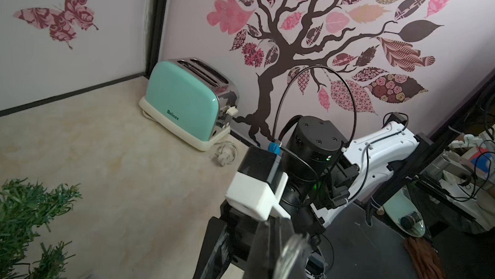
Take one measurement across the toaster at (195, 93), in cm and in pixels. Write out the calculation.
Physical span ≈ 24.1 cm
Edges: (172, 132), (212, 67)
Apparent span = √((212 - 172)² + (132 - 67)²) = 76 px
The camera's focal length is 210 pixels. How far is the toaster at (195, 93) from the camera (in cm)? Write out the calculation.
Distance = focal length · physical span / apparent span = 210 · 24.1 / 76 = 66.6 cm
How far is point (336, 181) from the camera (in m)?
0.30
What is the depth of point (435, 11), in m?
0.54
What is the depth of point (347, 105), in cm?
70.4
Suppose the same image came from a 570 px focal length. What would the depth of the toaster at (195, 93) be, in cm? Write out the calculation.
Distance = focal length · physical span / apparent span = 570 · 24.1 / 76 = 180.8 cm
